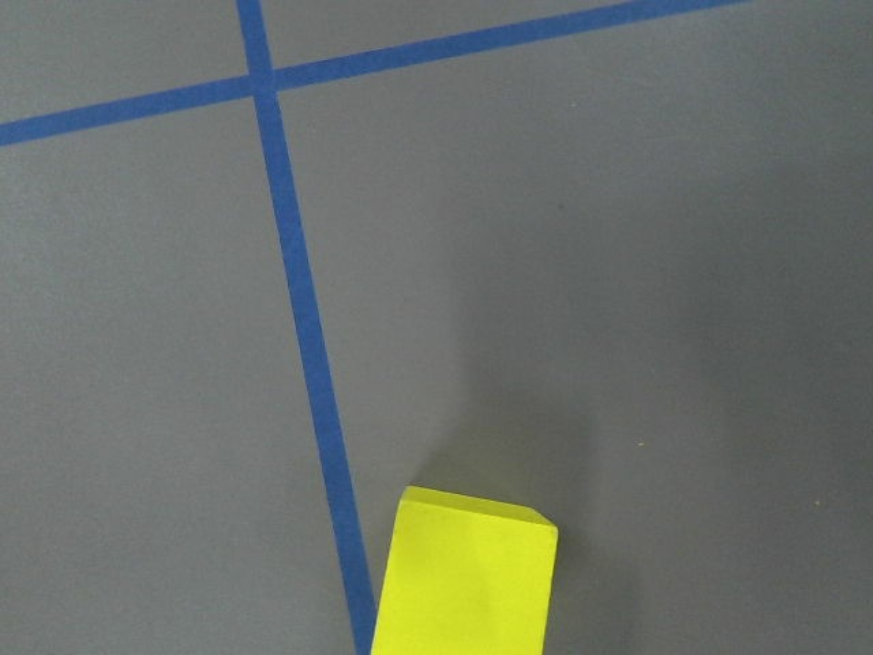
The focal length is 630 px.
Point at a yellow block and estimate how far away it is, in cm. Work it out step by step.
Location: (471, 560)
Opposite edges: (386, 569), (548, 597)
Size in the image = √((548 - 386)² + (597 - 569)²) = 164 px
Actual size ≈ 5.0 cm
Distance = focal length × actual size / size in the image = 630 × 5.0 / 164 = 19.2 cm
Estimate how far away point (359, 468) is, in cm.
24.8
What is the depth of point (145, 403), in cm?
25.1
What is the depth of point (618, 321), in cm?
25.7
